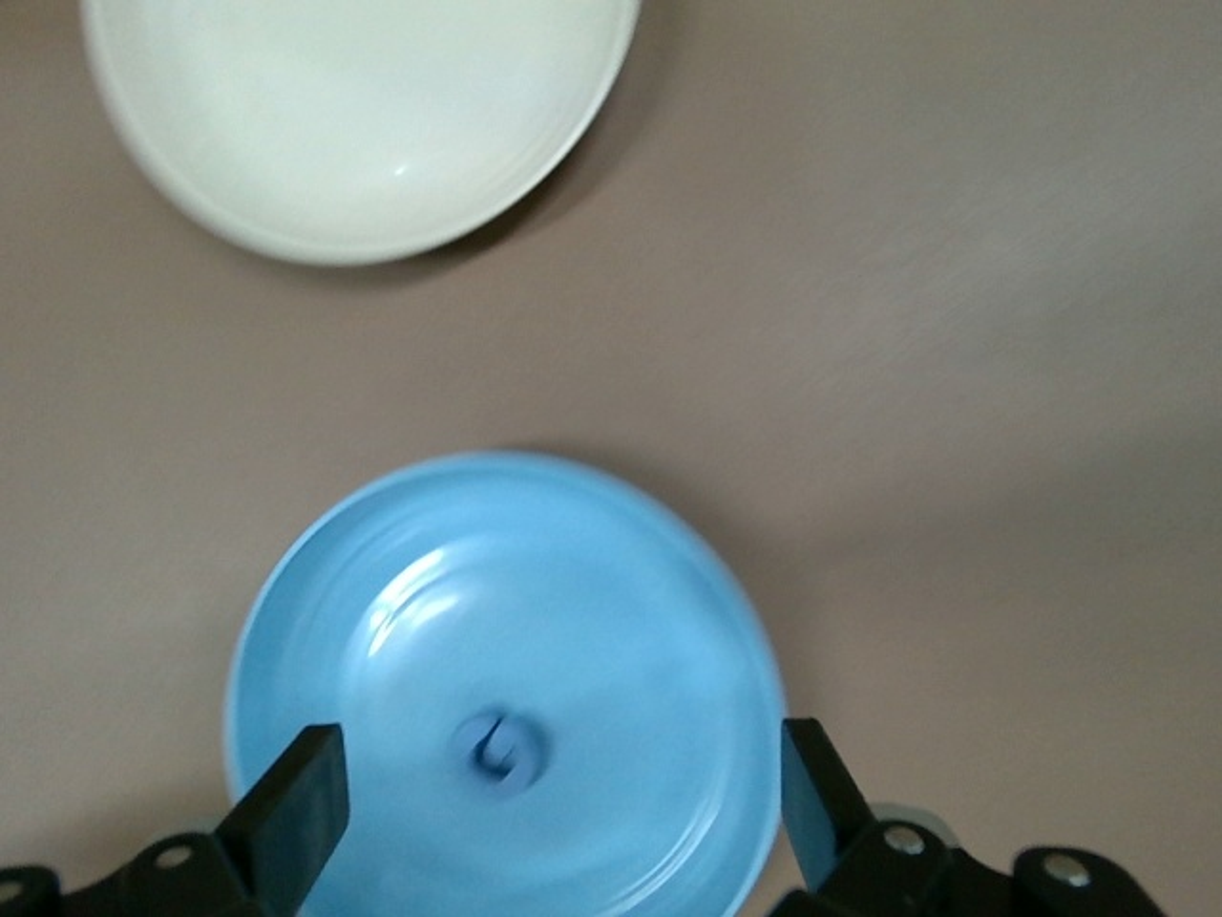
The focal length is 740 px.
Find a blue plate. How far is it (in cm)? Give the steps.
Location: (541, 663)
Edge pixels: (230, 684), (778, 684)
Apparent size = 778 - 230 = 548 px
Actual size ≈ 20.1 cm
Depth = focal length · actual size / apparent size = 740 · 20.1 / 548 = 27.1 cm
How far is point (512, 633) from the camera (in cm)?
27.9
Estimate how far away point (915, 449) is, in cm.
26.5
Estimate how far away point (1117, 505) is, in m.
0.26
